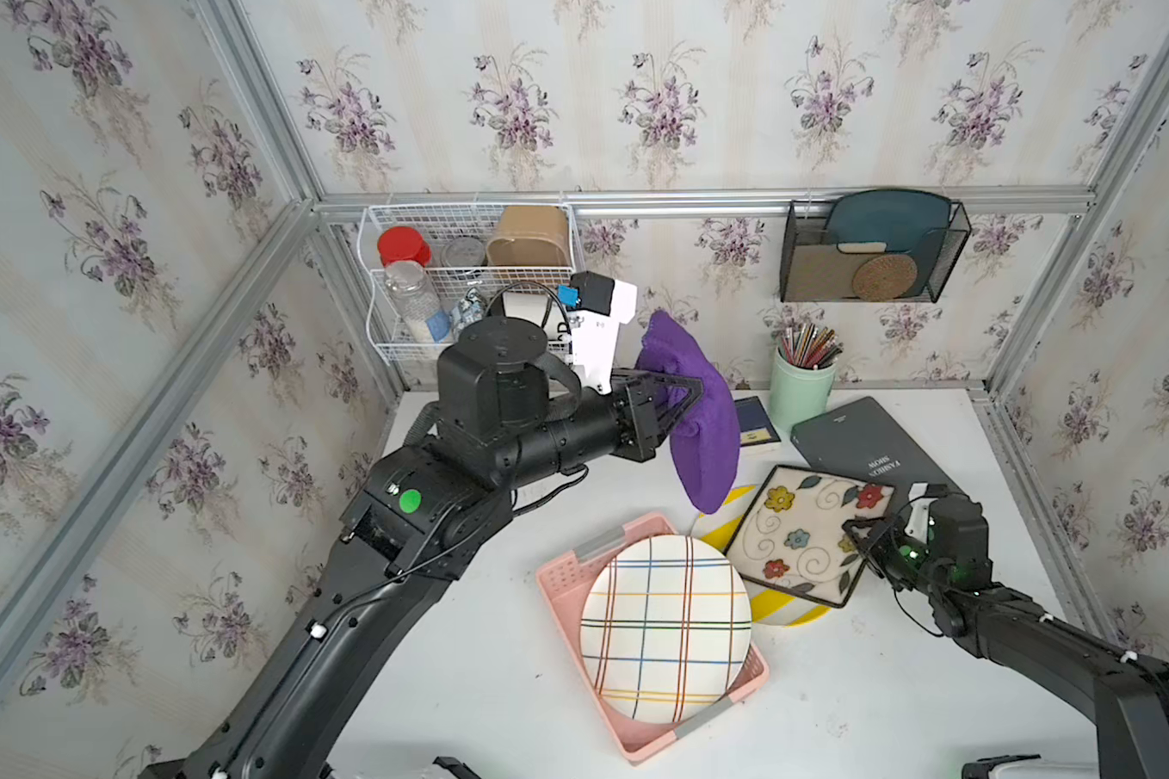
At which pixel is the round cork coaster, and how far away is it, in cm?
(881, 277), 99.6 cm
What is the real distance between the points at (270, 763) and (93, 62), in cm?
70.7
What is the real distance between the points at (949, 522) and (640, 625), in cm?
43.4
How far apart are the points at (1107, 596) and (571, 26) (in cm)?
113.4
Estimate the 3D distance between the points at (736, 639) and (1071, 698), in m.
0.40
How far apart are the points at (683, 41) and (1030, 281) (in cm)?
70.4
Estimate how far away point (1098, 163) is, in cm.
93.8
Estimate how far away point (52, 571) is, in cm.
54.2
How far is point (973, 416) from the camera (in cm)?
118.9
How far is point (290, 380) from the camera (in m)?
0.95
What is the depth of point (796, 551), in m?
0.91
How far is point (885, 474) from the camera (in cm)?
105.1
